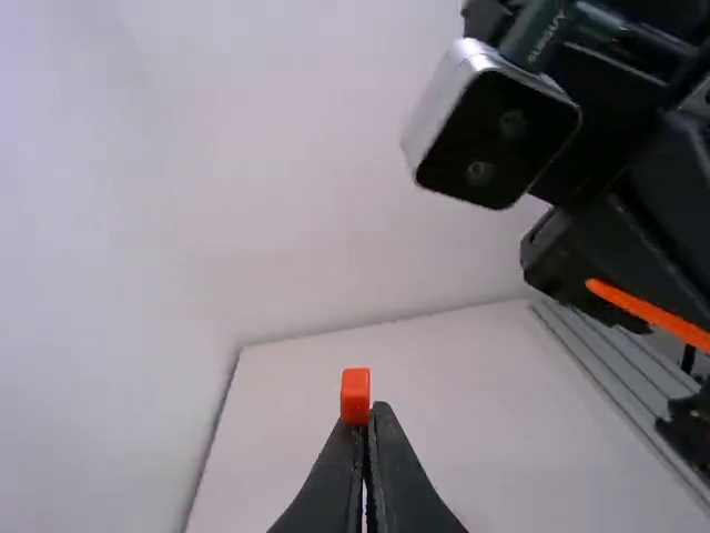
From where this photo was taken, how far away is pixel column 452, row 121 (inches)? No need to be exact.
5
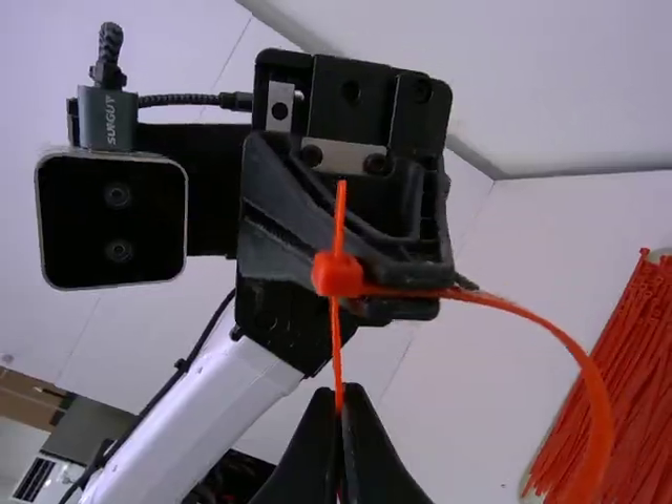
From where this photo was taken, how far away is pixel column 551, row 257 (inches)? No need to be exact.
26
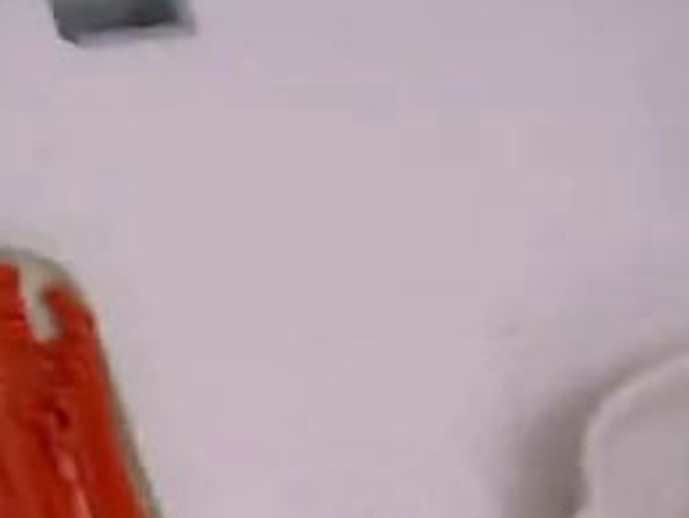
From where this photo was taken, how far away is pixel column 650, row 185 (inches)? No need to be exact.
22
